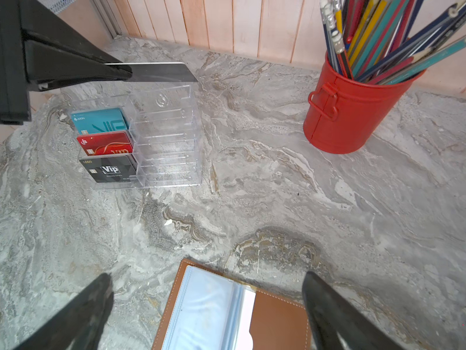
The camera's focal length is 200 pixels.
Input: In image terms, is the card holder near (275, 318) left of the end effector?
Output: No.
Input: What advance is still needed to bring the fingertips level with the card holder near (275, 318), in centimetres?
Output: 5.7
